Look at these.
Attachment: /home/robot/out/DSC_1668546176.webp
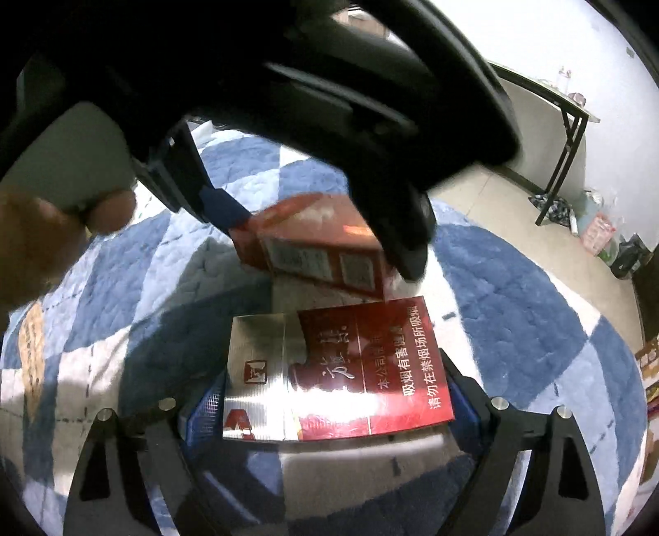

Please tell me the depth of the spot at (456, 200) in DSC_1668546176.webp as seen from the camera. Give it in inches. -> 40.3 inches
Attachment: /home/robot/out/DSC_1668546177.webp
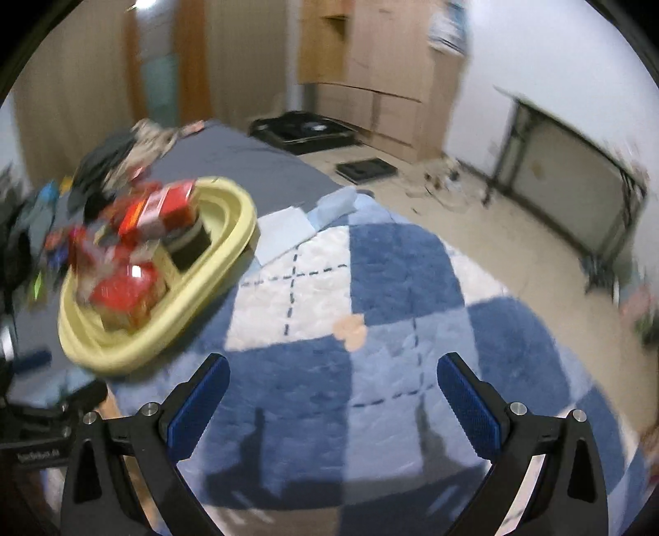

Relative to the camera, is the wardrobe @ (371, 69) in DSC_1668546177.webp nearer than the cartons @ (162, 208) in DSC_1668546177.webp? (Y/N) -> N
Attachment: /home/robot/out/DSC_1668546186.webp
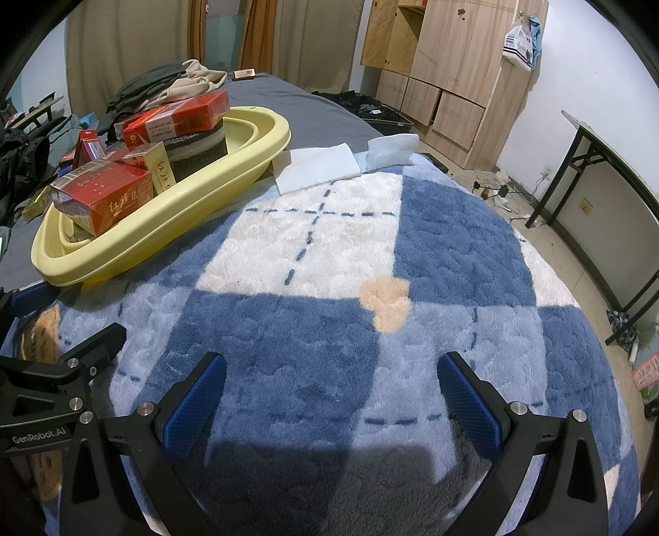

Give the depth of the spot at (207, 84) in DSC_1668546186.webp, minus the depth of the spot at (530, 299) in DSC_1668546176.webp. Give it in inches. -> 10.2 inches
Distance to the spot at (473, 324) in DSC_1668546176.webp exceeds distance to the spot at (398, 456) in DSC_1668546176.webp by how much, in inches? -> 1.5 inches
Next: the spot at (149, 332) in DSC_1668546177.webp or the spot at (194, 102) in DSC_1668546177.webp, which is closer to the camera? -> the spot at (149, 332) in DSC_1668546177.webp
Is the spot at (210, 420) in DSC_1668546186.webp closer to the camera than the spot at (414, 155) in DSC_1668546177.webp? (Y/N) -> Y
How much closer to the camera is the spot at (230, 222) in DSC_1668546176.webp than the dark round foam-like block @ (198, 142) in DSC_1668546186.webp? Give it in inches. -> 1.4 inches
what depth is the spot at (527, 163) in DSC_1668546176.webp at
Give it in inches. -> 44.2 inches
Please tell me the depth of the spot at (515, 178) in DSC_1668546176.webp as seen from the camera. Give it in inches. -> 48.3 inches
